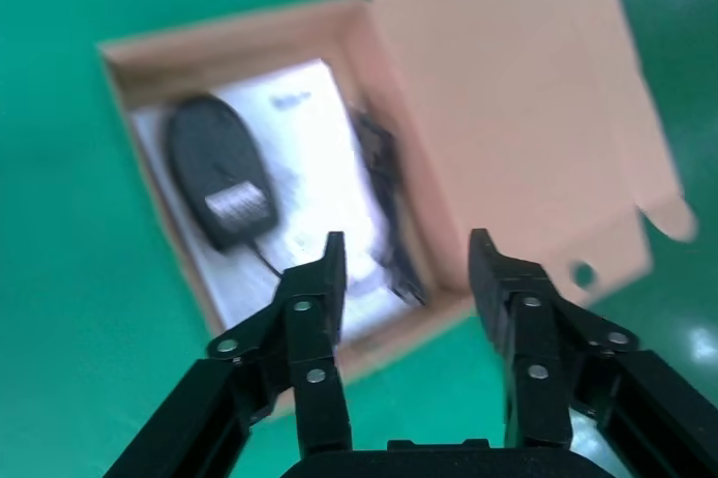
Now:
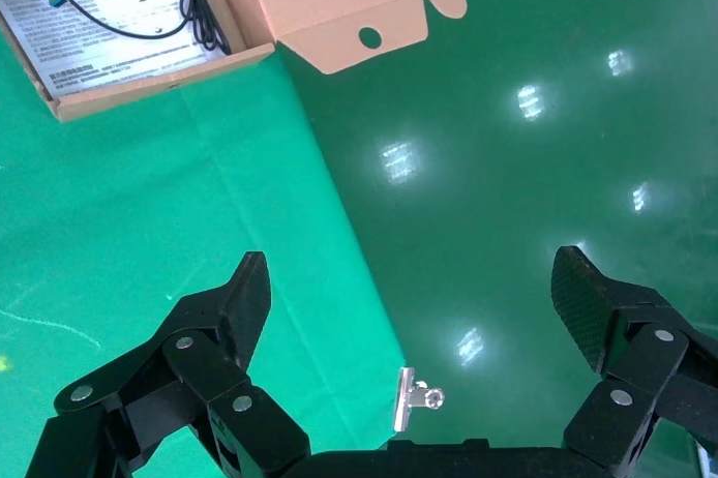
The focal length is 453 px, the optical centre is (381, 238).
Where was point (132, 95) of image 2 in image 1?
hidden
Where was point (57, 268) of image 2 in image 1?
out of view
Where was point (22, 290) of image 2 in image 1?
out of view
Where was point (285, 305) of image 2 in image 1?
out of view
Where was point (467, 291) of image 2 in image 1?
out of view
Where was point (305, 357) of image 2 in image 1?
out of view
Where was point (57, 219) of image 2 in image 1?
out of view
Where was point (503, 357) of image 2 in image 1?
out of view
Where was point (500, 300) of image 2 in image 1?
out of view
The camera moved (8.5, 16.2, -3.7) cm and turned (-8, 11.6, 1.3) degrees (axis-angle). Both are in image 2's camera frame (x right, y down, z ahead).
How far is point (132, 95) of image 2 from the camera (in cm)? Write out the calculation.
In image 1: hidden, so can't triangulate
Depth ≈ 35.8 cm
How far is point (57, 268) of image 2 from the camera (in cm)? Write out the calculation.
In image 1: out of view, so can't triangulate
Depth ≈ 34.4 cm
